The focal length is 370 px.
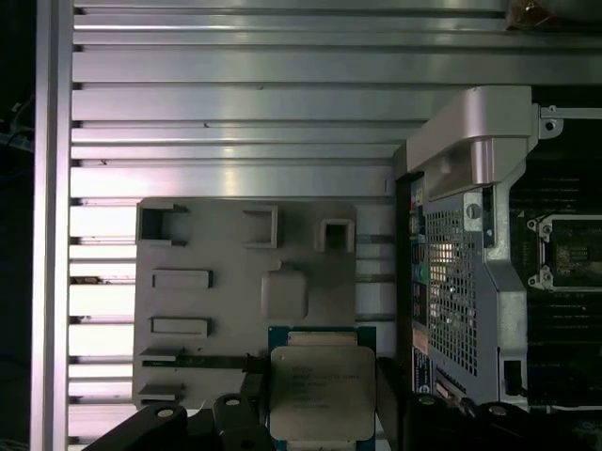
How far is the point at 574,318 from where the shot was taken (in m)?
0.36

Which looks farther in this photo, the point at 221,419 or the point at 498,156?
the point at 498,156

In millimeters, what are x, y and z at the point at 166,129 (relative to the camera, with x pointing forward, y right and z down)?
(380, -135, -104)

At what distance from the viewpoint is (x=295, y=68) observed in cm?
38.4

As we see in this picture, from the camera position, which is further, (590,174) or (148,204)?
(590,174)

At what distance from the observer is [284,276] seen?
0.765ft

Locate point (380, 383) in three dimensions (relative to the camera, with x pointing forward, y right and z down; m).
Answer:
(0.143, 0.031, 0.059)

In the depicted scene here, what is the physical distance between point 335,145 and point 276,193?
0.257ft

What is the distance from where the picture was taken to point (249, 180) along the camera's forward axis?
37.9 cm

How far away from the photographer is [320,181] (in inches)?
14.96

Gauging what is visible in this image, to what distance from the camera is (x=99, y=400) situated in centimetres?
37.1

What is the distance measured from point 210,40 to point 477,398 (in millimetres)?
396

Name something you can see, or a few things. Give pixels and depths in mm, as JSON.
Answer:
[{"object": "grey fixture plate", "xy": [215, 301], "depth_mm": 368}, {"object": "cpu", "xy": [322, 389], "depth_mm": 151}, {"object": "socket", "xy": [568, 254], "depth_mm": 362}]

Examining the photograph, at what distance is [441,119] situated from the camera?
25.1 centimetres

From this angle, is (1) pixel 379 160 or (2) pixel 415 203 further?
(1) pixel 379 160

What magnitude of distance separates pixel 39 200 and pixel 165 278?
154mm

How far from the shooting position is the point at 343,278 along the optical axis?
373 mm

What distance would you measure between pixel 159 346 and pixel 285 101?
276 mm
